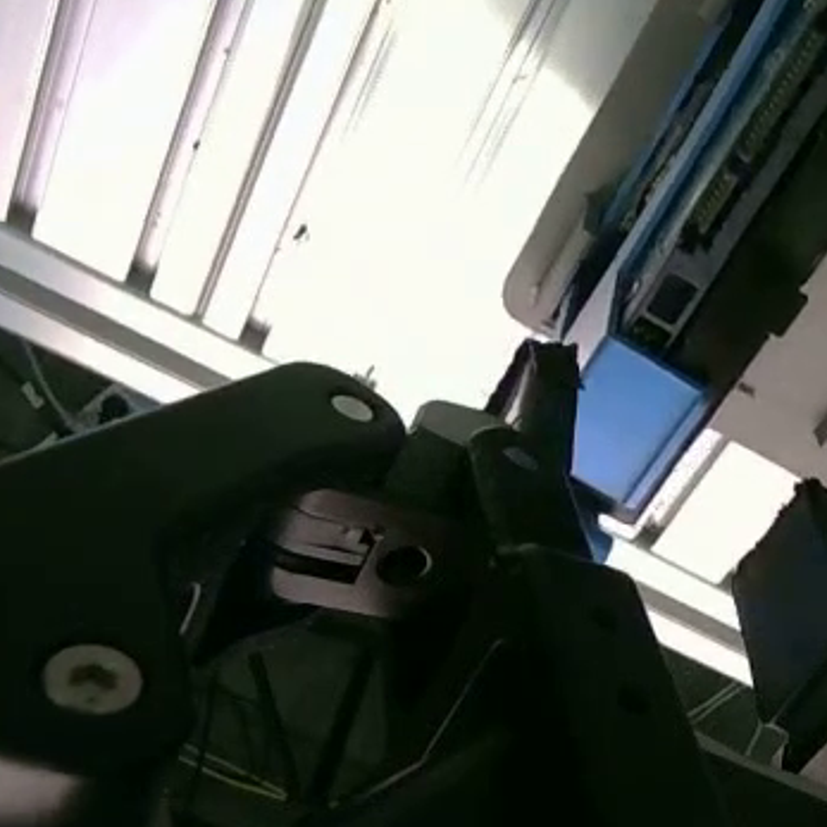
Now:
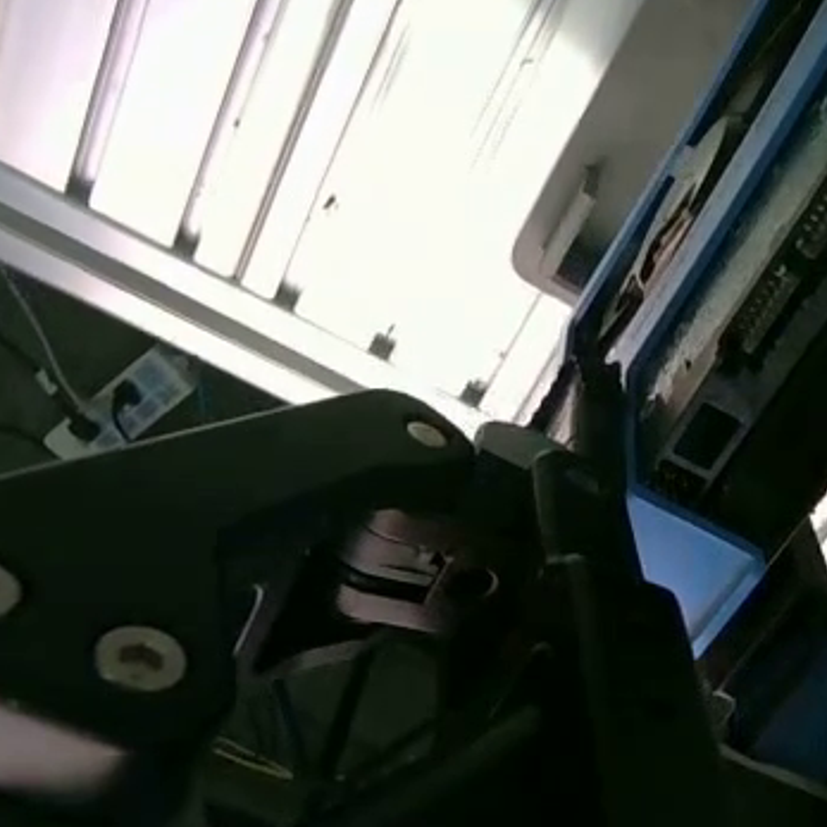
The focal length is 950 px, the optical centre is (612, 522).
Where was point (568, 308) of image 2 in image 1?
hidden
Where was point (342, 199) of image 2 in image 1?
[313, 228]
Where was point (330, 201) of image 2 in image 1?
[300, 231]
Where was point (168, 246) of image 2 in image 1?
[120, 281]
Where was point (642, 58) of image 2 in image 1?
[649, 75]
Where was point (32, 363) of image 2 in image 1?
[18, 377]
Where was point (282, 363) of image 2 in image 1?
hidden
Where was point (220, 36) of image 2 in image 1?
[175, 49]
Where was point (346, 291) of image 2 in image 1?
[321, 330]
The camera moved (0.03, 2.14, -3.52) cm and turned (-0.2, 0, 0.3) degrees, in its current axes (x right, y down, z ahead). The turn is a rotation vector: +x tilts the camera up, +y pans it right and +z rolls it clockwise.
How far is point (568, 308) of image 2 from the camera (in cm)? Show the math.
Same point in image 1: hidden, so can't triangulate
Depth by eye ≈ 36.2 cm
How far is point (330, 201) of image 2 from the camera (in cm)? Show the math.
Same point in image 1: (300, 231)
Lens distortion: small
Corrected for the turn = (300, 231) rotated by (0.2, 0, -0.3) degrees = (298, 229)
Parallax in x = 298 − 330 = -32 px
Pixels from centre = 298 − 612 = -314 px
Depth = (focal length × move right − pixels from centre × move ahead) / parallax = (950 × 0.03 − (-314) × (-3.52)) / (-32) = (28.5 − 1105.28) / (-32) = -1076.78 / (-32) = 33.6 cm
